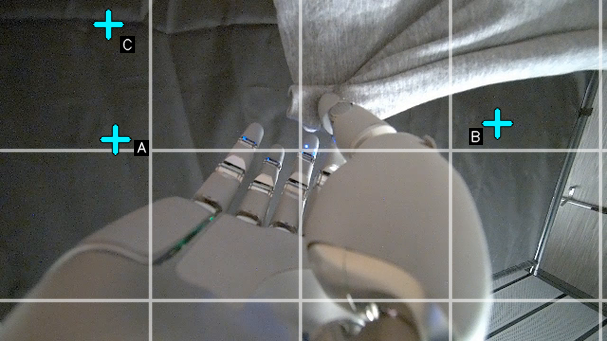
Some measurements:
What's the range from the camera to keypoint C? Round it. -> 31 centimeters
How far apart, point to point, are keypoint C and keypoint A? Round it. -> 16 centimeters
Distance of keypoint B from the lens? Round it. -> 61 centimeters
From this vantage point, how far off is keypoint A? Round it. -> 35 centimeters
